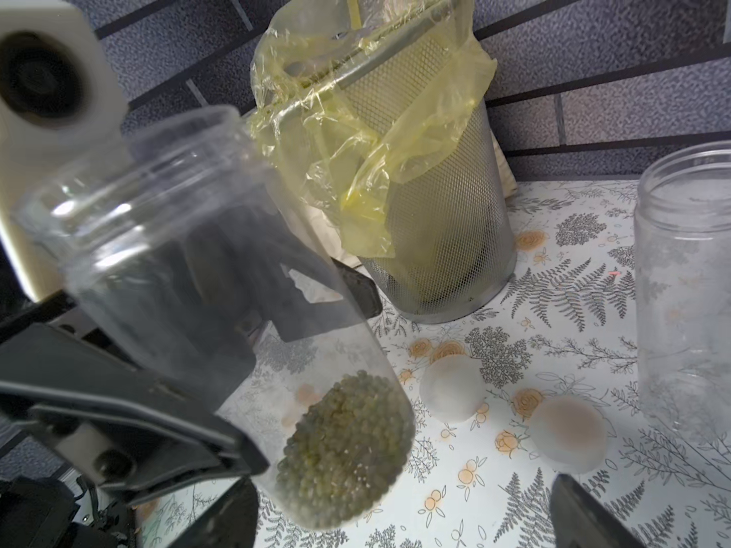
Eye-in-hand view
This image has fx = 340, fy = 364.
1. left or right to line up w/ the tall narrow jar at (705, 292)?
right
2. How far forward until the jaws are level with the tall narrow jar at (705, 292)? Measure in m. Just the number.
0.091
